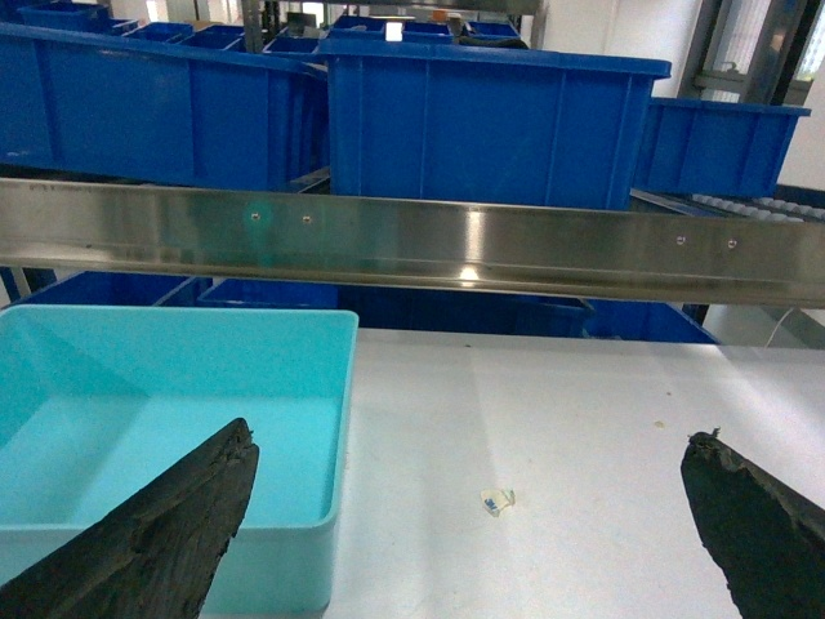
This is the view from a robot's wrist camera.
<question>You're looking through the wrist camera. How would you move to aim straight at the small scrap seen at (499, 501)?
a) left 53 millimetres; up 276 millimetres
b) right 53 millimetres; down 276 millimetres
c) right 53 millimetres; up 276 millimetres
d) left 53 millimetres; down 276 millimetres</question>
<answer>b) right 53 millimetres; down 276 millimetres</answer>
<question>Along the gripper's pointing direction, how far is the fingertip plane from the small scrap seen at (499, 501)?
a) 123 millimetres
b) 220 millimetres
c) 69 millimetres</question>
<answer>b) 220 millimetres</answer>
